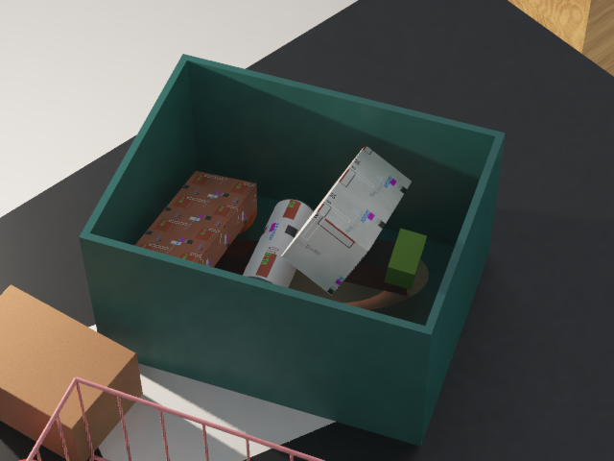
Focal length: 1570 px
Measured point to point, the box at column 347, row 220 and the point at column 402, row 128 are 0.6 ft apart.
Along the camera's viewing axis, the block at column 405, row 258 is 5.8 ft out.
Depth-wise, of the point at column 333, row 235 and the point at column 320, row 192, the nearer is the point at column 333, row 235.
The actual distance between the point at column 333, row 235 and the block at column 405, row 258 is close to 0.4 ft.
